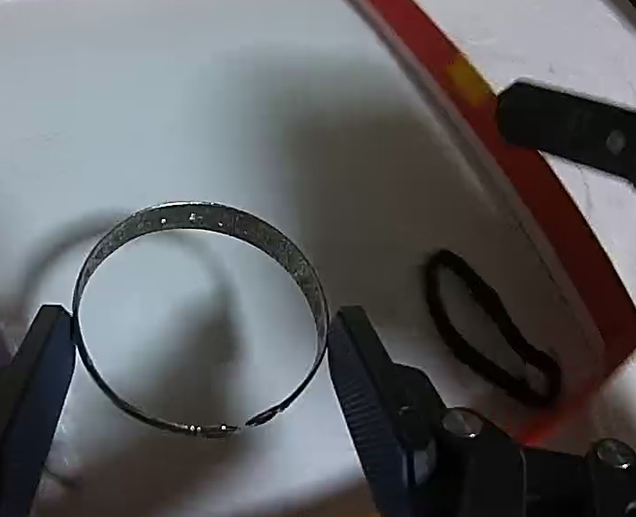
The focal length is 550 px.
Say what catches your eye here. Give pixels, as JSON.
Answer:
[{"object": "silver bangle", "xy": [198, 217]}, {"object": "black hair tie", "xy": [493, 334]}]

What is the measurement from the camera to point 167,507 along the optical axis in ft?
0.441

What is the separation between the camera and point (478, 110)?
238mm

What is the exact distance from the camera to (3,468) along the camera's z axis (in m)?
0.067

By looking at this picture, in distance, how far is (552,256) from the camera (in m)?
0.221

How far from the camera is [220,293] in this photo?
0.559 ft

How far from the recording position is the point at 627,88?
14.53 inches

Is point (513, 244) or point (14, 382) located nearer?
point (14, 382)

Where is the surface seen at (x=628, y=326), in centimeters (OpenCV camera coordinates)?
(12.4, 3.0, 19.2)

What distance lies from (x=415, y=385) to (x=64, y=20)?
8.43 inches

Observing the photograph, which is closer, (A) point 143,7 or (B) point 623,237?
(A) point 143,7

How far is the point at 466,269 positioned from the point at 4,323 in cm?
15.7

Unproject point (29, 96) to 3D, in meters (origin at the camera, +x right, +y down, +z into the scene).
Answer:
(-0.110, -0.062, 0.184)

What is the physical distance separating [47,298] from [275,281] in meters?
0.072

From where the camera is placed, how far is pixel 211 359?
159 mm

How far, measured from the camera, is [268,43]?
240mm

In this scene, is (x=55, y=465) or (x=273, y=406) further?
(x=273, y=406)

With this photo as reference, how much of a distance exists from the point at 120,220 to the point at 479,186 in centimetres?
15.2
